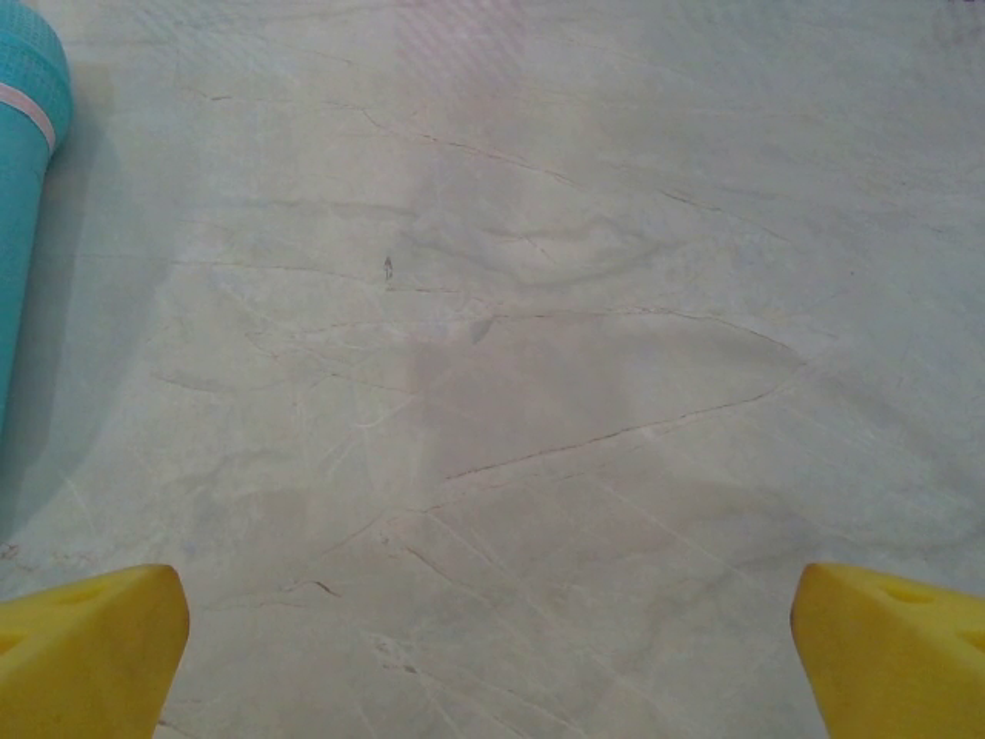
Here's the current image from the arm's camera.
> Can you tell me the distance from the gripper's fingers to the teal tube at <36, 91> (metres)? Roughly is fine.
That's about 0.24 metres.
